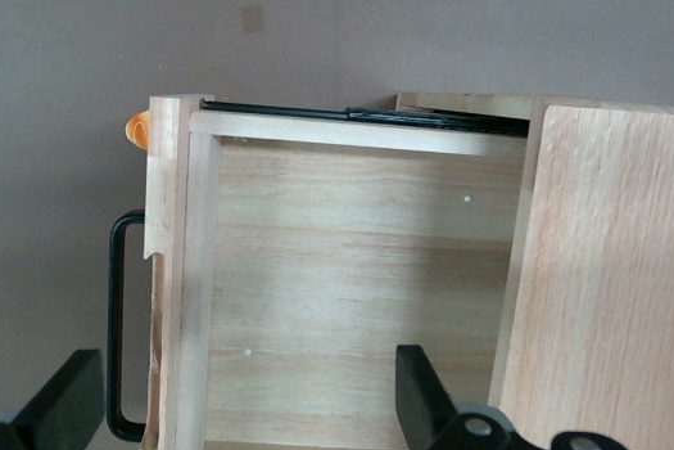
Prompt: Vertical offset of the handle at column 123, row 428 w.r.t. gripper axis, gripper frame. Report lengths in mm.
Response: down by 161

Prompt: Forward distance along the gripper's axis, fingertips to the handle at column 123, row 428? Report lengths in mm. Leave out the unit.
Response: 168

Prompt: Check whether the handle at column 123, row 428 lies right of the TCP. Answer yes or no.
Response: no

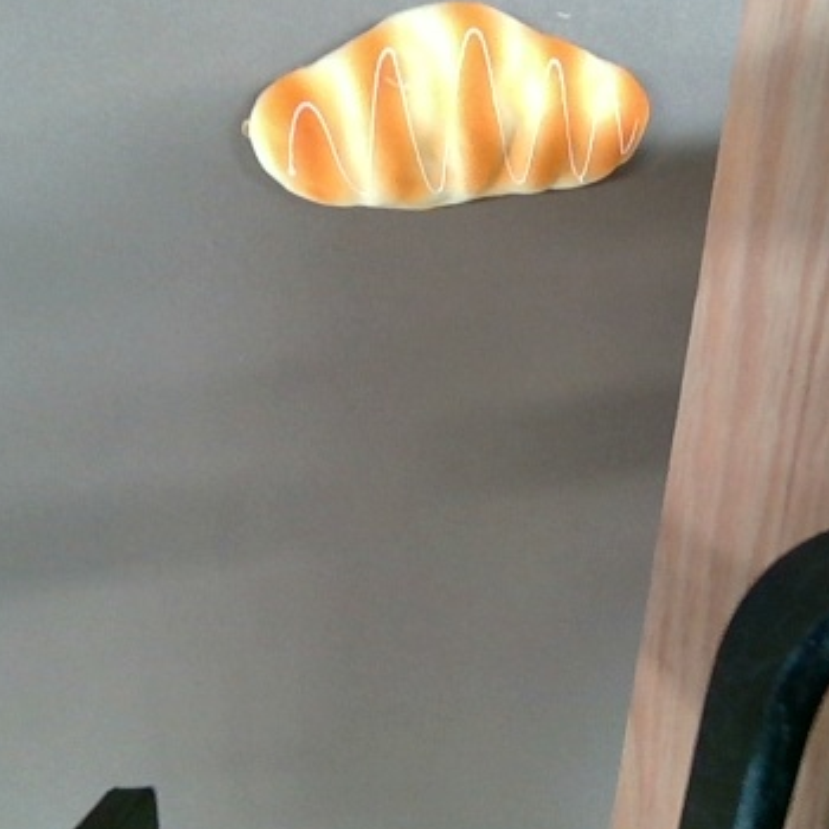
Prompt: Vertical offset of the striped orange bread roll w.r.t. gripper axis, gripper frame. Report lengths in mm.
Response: up by 142

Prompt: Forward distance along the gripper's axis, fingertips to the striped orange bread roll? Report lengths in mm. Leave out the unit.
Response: 151

